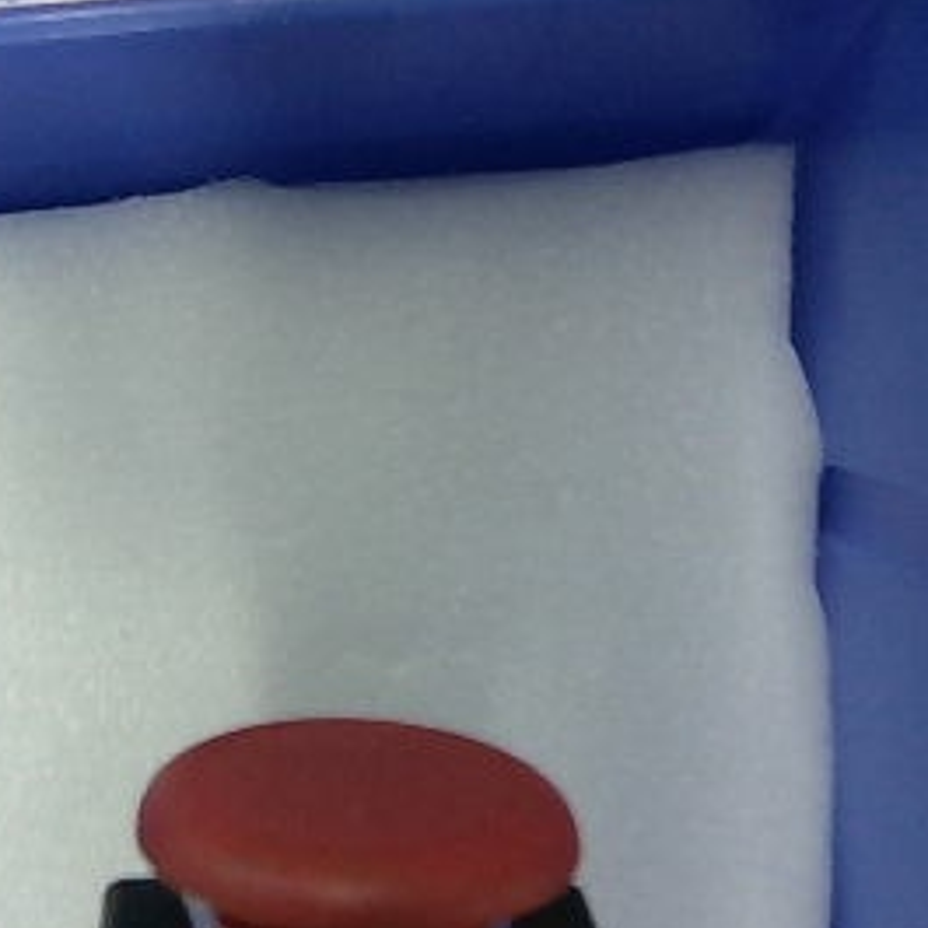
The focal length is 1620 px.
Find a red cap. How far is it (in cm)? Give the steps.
Position in the image: (344, 845)
Opposite edges: (141, 847), (576, 847)
Span in pixels = 576 - 141 = 435 px
True span ≈ 3.8 cm
Distance = focal length * true span / span in pixels = 1620 * 3.8 / 435 = 14.2 cm
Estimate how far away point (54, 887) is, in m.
0.265
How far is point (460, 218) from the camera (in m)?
0.254
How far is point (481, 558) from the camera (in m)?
0.258
